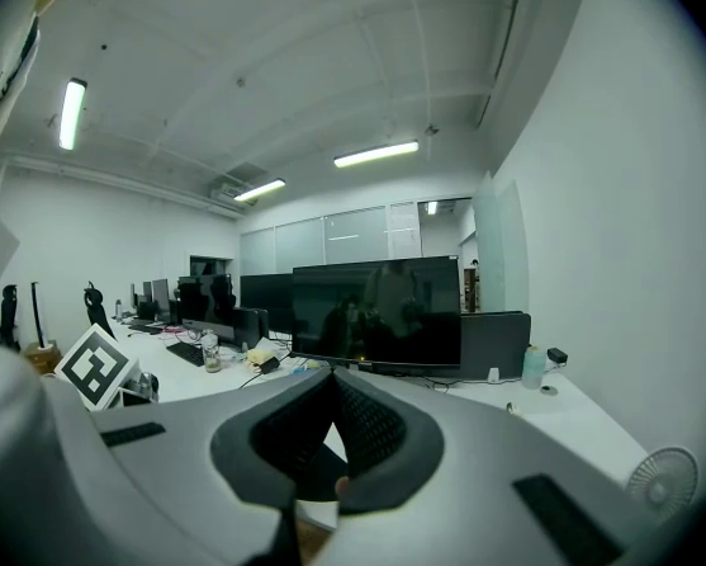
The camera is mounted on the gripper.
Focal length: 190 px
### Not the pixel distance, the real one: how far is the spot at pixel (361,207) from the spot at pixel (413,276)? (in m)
around 2.8 m

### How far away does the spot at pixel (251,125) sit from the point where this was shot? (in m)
around 2.2 m

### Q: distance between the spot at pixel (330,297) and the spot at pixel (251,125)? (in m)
around 3.2 m

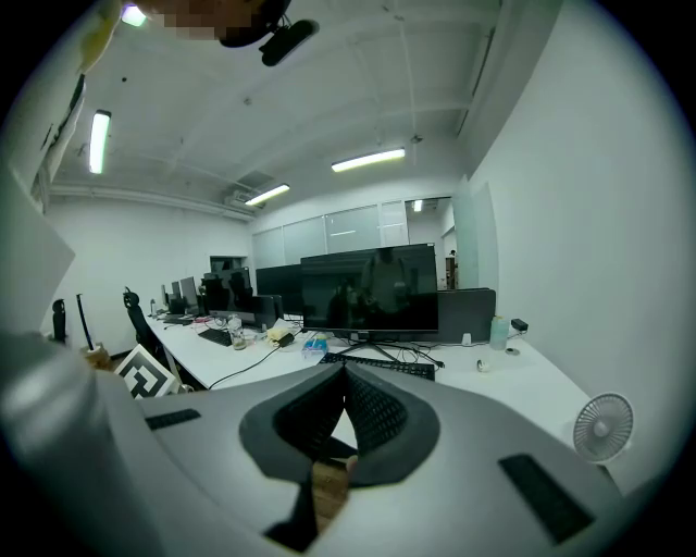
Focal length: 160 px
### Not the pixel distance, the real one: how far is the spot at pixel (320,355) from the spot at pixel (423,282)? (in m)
around 0.5 m

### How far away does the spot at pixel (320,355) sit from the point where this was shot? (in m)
around 0.7 m

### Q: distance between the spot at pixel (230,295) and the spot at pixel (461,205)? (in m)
around 3.1 m

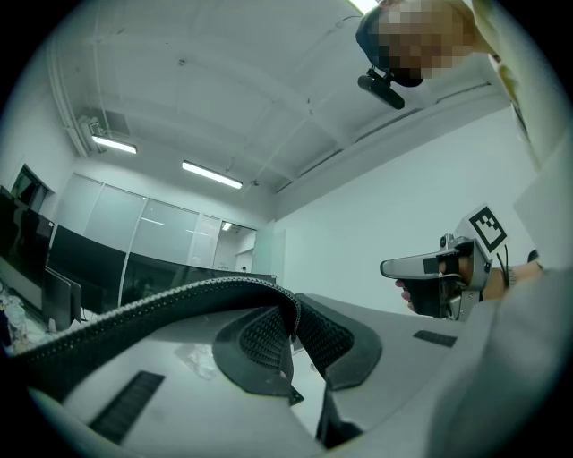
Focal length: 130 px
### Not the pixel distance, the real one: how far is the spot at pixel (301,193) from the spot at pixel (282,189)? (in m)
around 0.9 m

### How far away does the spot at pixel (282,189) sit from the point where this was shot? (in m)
around 3.7 m

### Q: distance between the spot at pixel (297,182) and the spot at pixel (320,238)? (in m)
around 1.8 m

